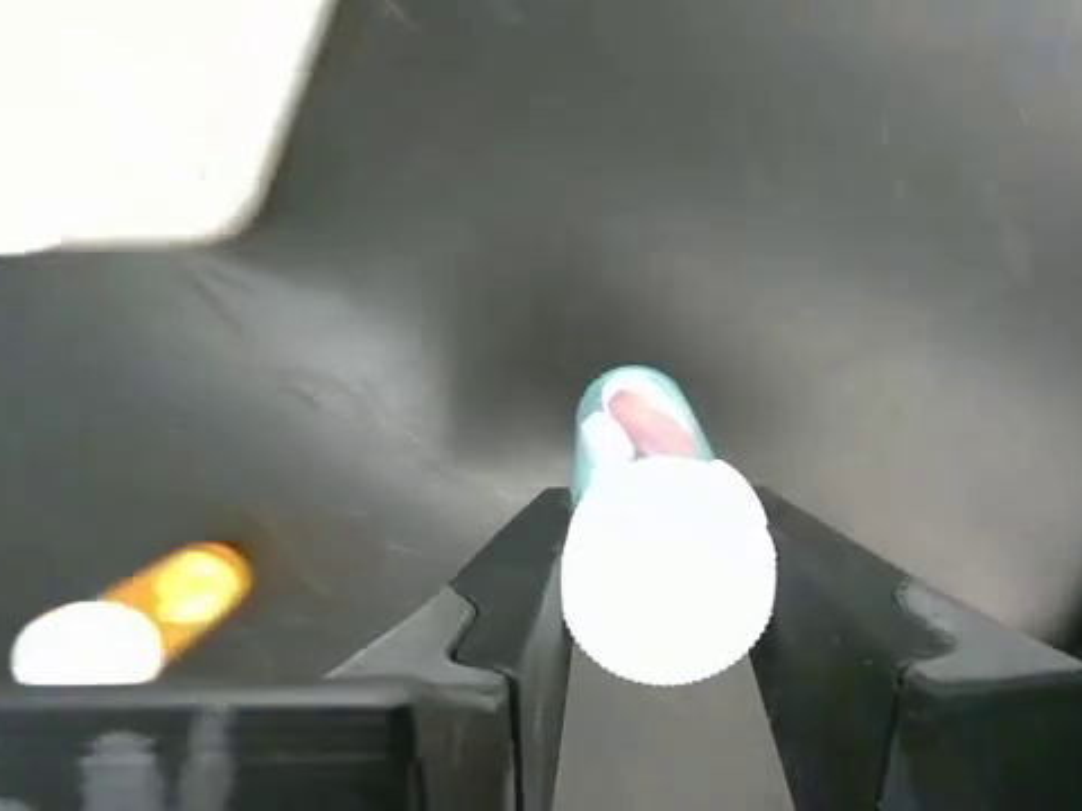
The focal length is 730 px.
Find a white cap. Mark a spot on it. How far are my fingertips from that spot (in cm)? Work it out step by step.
Where the fingertips would meet: pixel (668, 527), depth ≈ 10.9 cm
White cap: pixel (670, 555), depth ≈ 8.2 cm
Forward = object depth − fingertip depth = 8.2 − 10.9 = -2.7 cm
Right of the fingertips ≈ -0.2 cm
Down from the fingertips ≈ -0.1 cm
Distance = √(forward² + right² + down²) = √((-2.7)² + (-0.2)² + (-0.1)²) = 2.7 cm
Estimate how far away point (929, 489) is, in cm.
23.0
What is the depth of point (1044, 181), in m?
0.22
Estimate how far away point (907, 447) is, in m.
0.23
